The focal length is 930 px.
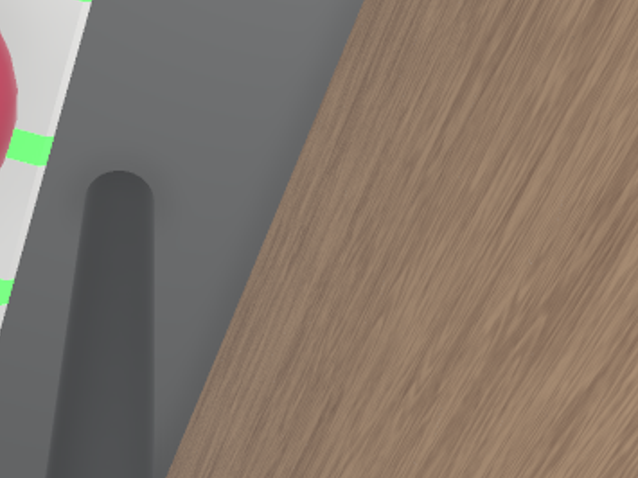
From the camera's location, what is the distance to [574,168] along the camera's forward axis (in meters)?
0.603

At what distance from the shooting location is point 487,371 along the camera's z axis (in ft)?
2.083

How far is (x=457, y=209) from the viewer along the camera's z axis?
0.735m

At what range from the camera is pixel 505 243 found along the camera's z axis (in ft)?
2.150

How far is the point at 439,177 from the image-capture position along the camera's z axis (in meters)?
0.779

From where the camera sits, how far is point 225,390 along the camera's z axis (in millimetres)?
1221

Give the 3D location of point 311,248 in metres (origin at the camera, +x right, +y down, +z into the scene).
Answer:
(-0.010, 0.011, 1.038)

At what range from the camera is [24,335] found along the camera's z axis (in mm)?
1247

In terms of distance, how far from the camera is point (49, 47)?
0.223 meters

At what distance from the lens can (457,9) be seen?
83.2 centimetres
